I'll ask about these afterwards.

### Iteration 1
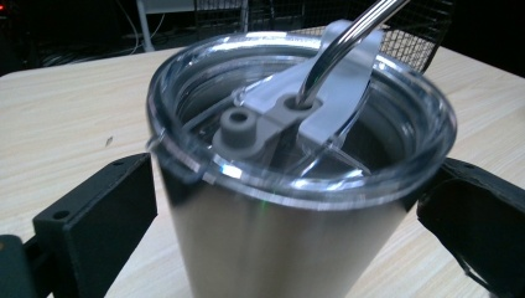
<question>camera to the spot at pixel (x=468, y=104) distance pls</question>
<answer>approx. 41.6 cm</answer>
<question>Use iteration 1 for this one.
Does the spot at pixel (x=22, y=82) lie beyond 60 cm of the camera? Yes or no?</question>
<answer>no</answer>

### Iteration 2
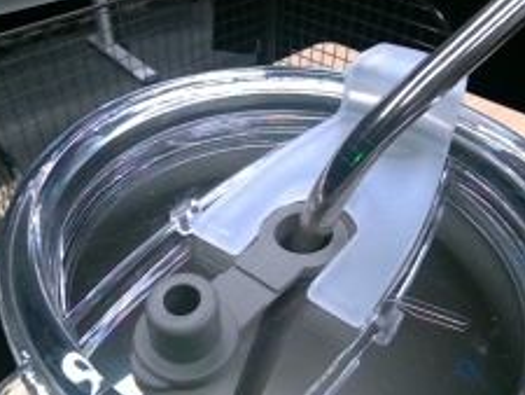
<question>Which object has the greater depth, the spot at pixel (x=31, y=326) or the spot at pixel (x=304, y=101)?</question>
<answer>the spot at pixel (x=304, y=101)</answer>
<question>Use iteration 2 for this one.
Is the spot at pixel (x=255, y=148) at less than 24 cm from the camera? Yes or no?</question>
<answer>yes</answer>
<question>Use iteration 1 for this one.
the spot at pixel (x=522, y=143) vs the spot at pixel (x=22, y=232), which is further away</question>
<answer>the spot at pixel (x=522, y=143)</answer>
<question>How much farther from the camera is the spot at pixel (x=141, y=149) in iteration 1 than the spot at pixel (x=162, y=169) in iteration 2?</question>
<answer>16.4 cm</answer>
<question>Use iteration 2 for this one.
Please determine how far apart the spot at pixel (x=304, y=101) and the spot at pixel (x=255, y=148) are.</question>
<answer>approx. 1.9 cm</answer>
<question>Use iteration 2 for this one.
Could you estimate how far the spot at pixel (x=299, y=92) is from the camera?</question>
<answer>approx. 14.0 cm</answer>
